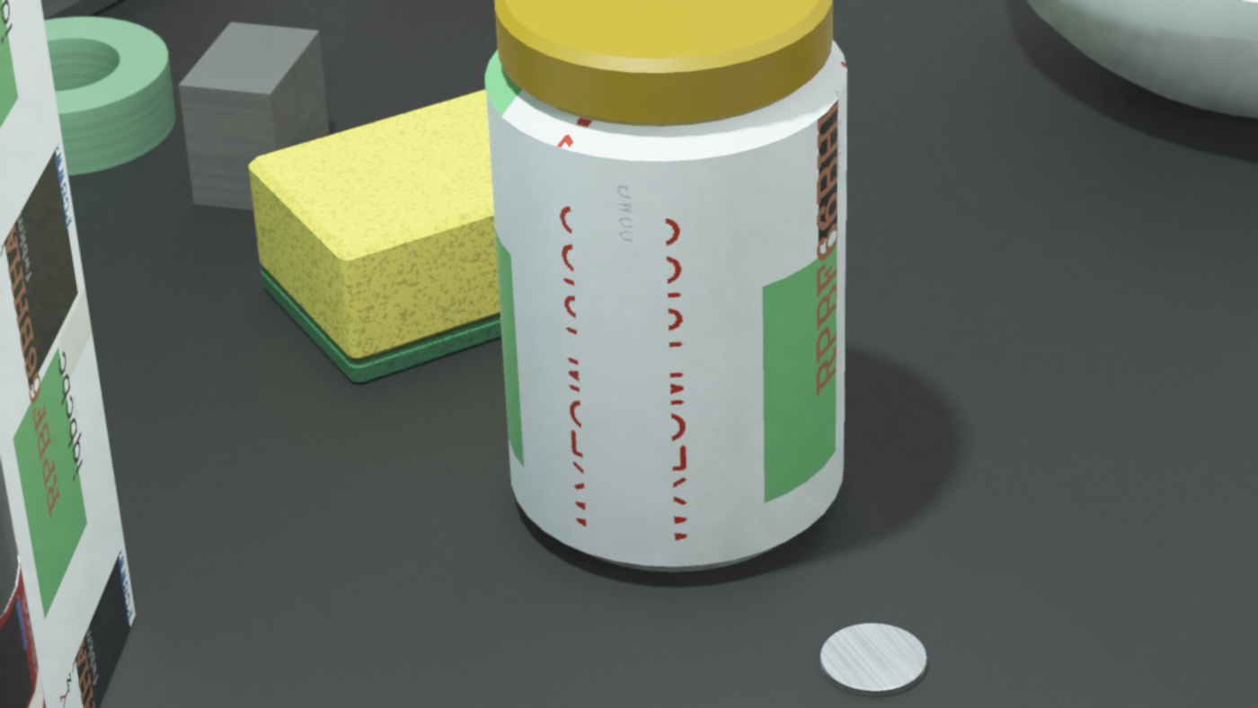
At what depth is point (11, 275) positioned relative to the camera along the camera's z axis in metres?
0.551

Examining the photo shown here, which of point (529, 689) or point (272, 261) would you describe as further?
point (272, 261)

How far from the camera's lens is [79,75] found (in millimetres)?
842

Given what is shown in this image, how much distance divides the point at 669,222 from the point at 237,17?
12.78 inches

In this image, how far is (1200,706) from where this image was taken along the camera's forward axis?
60.7cm

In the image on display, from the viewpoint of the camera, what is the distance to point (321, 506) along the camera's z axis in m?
0.676

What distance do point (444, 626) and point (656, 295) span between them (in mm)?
89

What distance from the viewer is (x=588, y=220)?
60.0 cm

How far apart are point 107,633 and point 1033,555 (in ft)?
0.657

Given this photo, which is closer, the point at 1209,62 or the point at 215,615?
the point at 215,615

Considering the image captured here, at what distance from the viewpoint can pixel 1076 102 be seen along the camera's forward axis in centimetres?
82.5

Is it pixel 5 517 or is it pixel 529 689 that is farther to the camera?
pixel 529 689

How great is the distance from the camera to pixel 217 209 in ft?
2.594

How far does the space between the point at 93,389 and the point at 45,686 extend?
0.064m

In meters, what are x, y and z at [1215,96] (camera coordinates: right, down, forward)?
(0.154, -0.068, 0.783)

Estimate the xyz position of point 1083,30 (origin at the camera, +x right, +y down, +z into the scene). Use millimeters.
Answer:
(120, -86, 786)

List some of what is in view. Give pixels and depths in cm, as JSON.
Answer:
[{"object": "coin", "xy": [873, 659], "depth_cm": 62.0}, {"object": "block", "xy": [250, 106], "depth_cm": 77.2}]

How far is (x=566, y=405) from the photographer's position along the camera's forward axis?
0.629 meters
